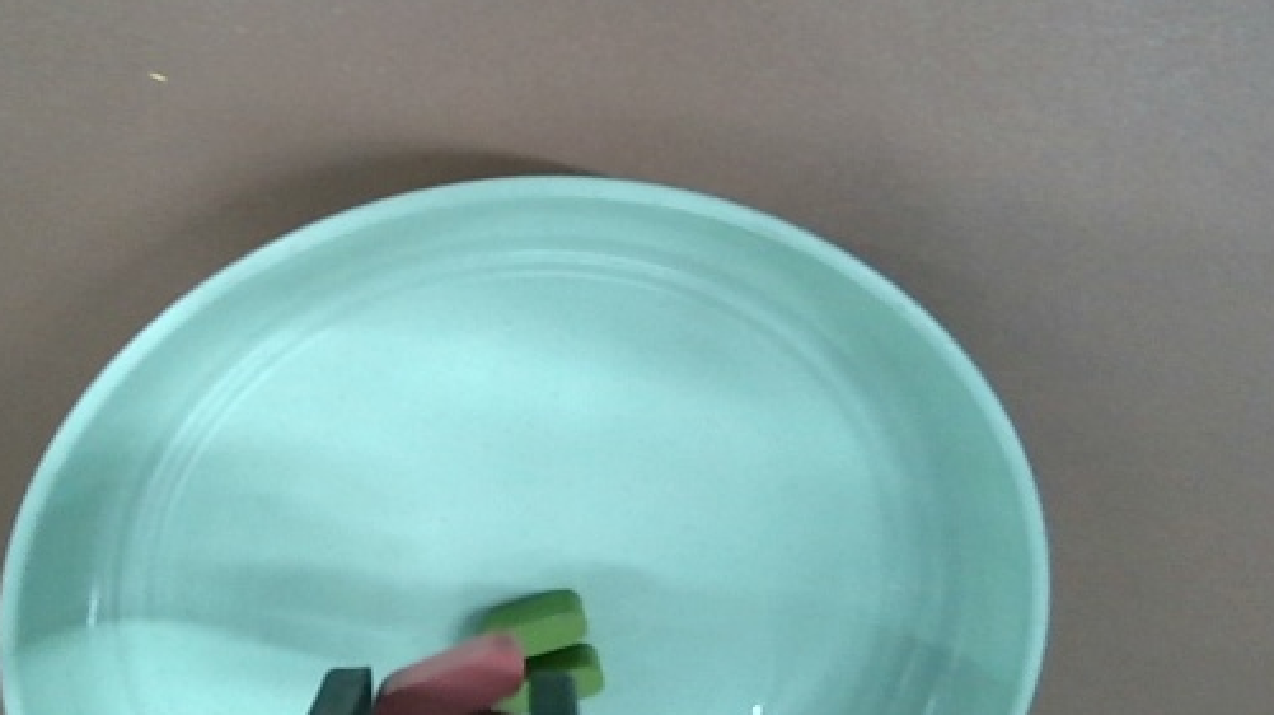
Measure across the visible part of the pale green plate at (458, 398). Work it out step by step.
Real size ≈ 18.0 cm
Edge pixels: (35, 480), (1045, 550)
Size in pixels = √((1045 − 35)² + (550 − 480)²) = 1012 px
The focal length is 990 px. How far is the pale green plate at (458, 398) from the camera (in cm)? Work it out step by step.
Depth = focal length × real size ÷ size in pixels = 990 × 18.0 ÷ 1012 = 17.6 cm
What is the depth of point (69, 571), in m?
0.18
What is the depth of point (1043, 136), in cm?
18.3
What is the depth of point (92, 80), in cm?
16.8
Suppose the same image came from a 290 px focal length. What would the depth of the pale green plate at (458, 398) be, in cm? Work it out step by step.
Depth = focal length × real size ÷ size in pixels = 290 × 18.0 ÷ 1012 = 5.2 cm
